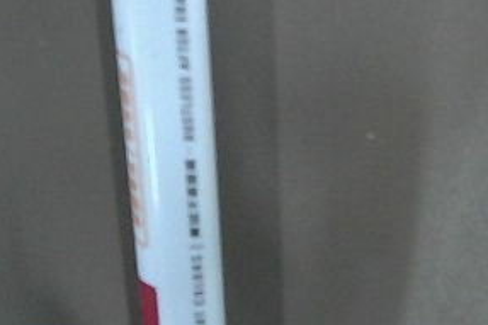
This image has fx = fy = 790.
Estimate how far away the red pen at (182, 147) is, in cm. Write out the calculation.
Actual size ≈ 1.5 cm
Opposite edges: (126, 152), (214, 145)
Size in the image = √((214 - 126)² + (152 - 145)²) = 88 px
Depth = focal length × actual size / size in the image = 790 × 1.5 / 88 = 13.5 cm
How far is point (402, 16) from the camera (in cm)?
13.4
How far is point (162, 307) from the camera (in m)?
0.137
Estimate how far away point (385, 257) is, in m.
0.147
